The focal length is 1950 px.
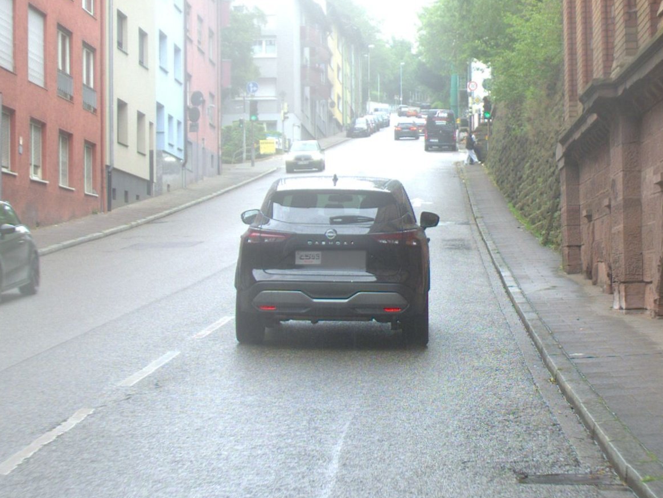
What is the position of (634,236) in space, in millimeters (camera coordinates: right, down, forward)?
(3341, -142, 21547)

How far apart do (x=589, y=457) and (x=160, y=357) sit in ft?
21.0

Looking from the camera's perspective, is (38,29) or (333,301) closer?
(333,301)

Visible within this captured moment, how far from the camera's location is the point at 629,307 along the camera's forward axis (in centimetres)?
2197

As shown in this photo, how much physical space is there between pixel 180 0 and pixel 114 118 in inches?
523

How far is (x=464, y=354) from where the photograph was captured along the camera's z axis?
17.6 meters

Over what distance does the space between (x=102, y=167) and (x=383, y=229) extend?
3789cm

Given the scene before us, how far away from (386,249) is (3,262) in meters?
8.85

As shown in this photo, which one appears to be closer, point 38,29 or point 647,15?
point 647,15

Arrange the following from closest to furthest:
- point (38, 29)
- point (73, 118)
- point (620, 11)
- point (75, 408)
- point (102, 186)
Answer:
point (75, 408), point (620, 11), point (38, 29), point (73, 118), point (102, 186)

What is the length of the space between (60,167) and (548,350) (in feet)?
104

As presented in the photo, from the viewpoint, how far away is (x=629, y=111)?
21165 millimetres

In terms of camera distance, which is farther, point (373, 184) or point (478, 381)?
point (373, 184)

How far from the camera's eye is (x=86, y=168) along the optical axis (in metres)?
52.4

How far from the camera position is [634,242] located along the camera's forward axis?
21.6m

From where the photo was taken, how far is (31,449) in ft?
37.1

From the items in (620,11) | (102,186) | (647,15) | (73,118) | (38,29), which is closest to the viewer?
(647,15)

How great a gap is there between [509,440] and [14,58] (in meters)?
32.8

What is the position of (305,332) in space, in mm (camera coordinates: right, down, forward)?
(-236, 740, 17408)

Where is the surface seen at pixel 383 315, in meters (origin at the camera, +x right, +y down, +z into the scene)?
(0.46, 0.59, 17.34)

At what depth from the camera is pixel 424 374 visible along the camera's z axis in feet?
52.4

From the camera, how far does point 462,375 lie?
53.9ft

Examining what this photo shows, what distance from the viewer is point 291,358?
17269 mm
